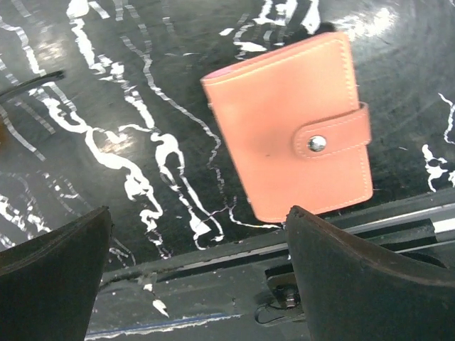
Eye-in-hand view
**Question:** In a 1x2 grid whose cells are indexed by decreasing x, which cell contains the shiny metal snap, column 0 or column 1?
**Answer:** column 0

**Question:** Of the two upright gridlines in a rule-of-thirds overlay, which one, left or right, is more distant from the shiny metal snap?
**Answer:** left

